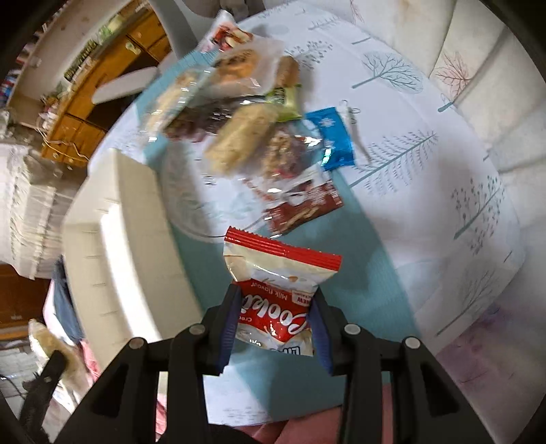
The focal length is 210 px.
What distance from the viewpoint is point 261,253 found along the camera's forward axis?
11.0 centimetres

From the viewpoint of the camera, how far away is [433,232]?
0.196 meters

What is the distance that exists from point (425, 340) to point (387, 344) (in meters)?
0.211

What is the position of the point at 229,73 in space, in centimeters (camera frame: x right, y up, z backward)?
(-5.3, 19.4, -19.2)

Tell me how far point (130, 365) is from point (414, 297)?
0.864 feet

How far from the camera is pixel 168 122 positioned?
0.704ft

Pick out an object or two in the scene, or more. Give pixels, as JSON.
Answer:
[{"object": "white bin", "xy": [129, 239]}]

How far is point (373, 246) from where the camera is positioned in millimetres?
214

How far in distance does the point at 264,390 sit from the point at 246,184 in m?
0.281

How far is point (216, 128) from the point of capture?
10.17 inches

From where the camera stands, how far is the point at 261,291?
0.113m

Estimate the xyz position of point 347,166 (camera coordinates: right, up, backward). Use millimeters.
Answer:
(86, 79, -224)

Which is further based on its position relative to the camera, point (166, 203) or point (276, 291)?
point (166, 203)

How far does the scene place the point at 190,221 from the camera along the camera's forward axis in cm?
26.6

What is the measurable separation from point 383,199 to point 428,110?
0.168 m

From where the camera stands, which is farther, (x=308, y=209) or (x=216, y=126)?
(x=216, y=126)

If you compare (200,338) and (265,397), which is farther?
(265,397)

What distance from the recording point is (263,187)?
243mm
